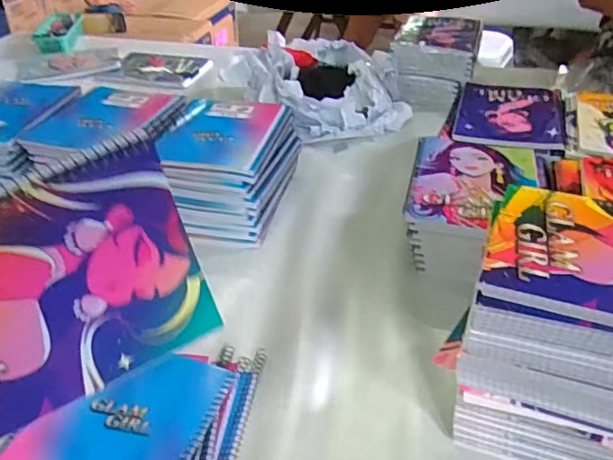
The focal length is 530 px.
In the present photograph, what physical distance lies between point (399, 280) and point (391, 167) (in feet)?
0.944

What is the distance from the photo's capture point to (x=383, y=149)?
93.7cm

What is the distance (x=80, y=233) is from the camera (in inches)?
12.64

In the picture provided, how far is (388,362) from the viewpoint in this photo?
21.96 inches

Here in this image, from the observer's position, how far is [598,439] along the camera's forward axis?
1.382ft

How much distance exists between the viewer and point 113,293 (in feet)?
1.129

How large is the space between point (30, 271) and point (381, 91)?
2.659 feet

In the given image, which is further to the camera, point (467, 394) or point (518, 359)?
point (467, 394)

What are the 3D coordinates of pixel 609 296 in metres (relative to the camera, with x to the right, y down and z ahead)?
(0.208, 0.045, 0.365)

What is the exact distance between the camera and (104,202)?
1.060 feet

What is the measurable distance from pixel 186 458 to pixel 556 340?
0.988 feet

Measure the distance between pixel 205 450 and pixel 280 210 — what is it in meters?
0.399

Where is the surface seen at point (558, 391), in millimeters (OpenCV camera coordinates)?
(198, 127, 420)

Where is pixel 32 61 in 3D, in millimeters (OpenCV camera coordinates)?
(-683, -420, 1332)

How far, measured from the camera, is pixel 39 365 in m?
0.332

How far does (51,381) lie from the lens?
13.26 inches

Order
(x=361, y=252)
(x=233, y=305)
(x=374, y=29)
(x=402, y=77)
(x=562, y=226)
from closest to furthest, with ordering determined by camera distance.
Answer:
(x=562, y=226) → (x=233, y=305) → (x=361, y=252) → (x=402, y=77) → (x=374, y=29)

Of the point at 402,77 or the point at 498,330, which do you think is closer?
the point at 498,330

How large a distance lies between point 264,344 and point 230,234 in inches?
7.34

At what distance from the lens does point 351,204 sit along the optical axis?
2.635 feet

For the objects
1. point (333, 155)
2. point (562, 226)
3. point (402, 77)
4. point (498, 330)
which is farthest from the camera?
point (402, 77)

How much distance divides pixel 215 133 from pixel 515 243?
1.512 ft

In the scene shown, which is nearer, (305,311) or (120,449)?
(120,449)
